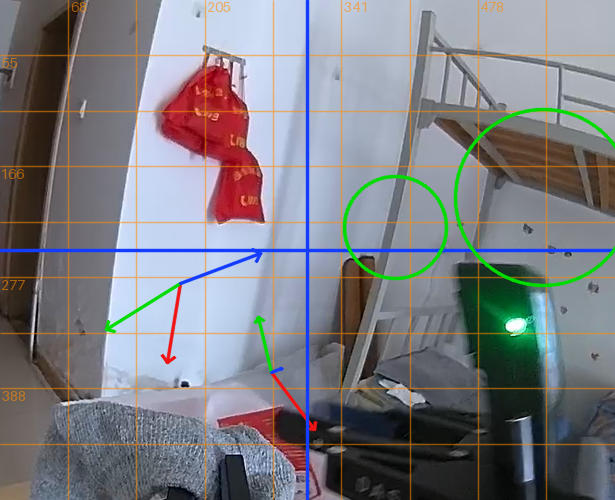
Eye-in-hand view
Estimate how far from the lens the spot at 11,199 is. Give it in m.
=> 2.35 m
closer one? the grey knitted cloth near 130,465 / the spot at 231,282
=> The grey knitted cloth near 130,465
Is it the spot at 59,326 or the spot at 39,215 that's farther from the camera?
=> The spot at 39,215
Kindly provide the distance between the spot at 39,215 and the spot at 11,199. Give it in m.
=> 0.26 m
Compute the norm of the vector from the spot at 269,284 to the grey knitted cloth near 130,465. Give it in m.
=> 1.95 m
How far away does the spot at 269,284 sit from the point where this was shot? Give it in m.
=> 2.03 m
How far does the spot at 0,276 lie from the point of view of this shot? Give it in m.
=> 2.52 m
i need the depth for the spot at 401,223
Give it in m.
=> 1.49 m
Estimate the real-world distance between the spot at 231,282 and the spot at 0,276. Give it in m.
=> 1.87 m
